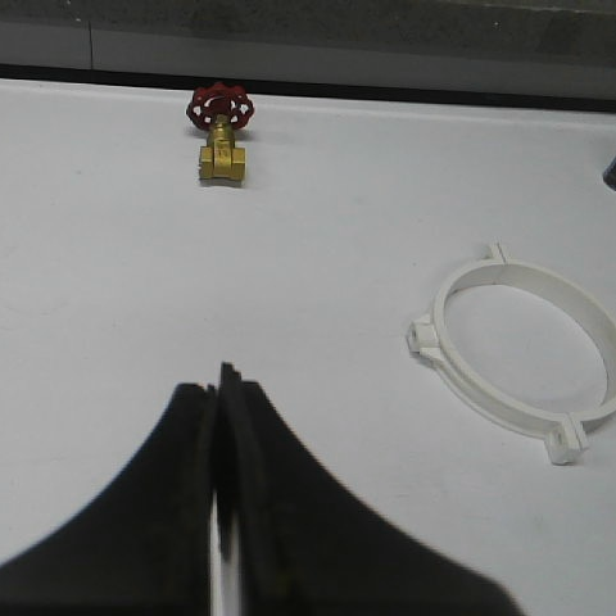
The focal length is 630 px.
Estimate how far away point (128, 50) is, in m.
0.537
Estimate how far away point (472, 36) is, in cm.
52.5
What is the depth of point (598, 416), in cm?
36.1
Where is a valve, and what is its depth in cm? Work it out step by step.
Pixel: (218, 109)
Endpoints: (217, 178), (221, 82)
Size in pixels = sqrt((221 - 217)**2 + (178 - 82)**2) = 96 px
Physical size ~ 7.6 cm
Distance = focal length * physical size / size in pixels = 630 * 7.6 / 96 = 49.9 cm
